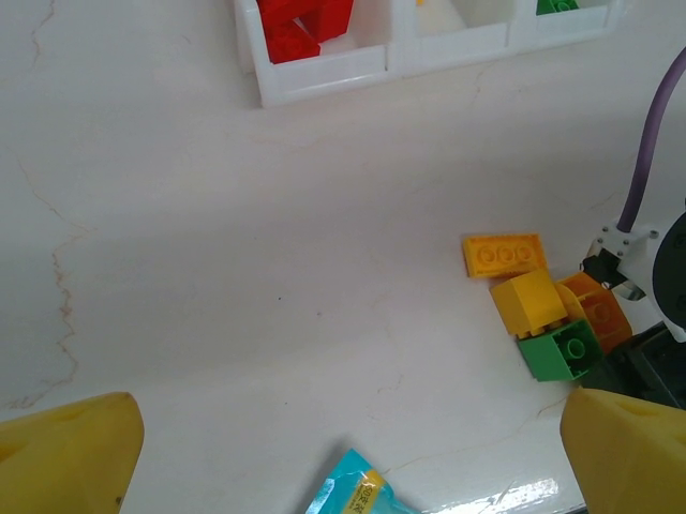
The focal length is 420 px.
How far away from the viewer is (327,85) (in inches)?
12.77

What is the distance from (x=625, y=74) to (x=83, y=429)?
0.542 metres

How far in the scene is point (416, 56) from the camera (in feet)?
1.116

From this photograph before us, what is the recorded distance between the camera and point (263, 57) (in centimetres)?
29.3

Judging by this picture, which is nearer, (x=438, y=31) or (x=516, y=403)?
(x=516, y=403)

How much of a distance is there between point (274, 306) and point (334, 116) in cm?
16.9

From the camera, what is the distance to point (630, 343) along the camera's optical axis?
24.3 centimetres

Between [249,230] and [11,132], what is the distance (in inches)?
7.24

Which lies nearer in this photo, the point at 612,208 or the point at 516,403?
the point at 516,403

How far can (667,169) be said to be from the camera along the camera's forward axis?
1.320 feet

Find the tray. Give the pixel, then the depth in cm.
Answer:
(322, 84), 32.2 cm

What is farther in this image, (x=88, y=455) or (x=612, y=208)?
(x=612, y=208)

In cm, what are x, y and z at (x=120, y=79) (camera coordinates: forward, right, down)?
(32.8, -17.5, -13.9)

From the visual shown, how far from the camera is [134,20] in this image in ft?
1.138

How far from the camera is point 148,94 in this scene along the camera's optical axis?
0.328 metres

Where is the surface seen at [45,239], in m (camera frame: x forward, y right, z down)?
(0.280, -0.200, -0.012)

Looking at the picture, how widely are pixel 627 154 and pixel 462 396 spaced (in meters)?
0.291

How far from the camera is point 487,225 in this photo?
346mm
